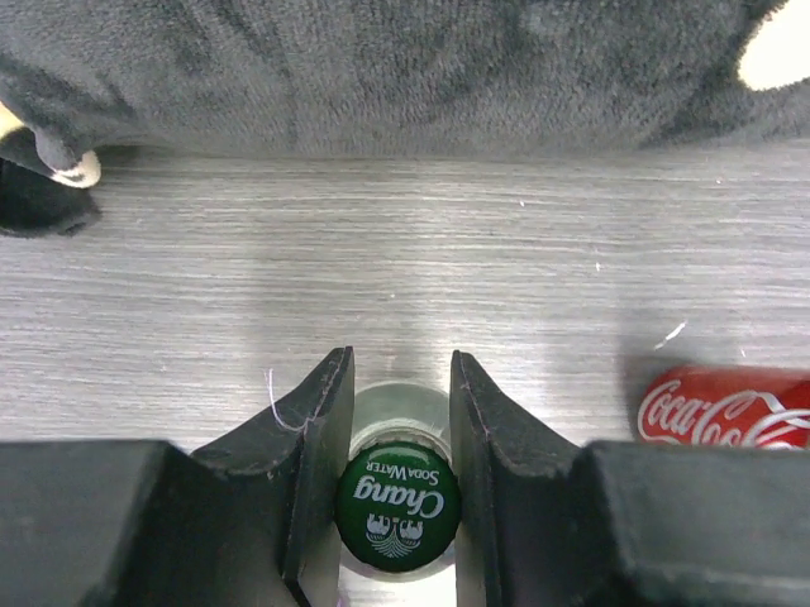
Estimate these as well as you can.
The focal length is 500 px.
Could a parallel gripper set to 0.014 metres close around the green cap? no
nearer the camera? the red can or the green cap the green cap
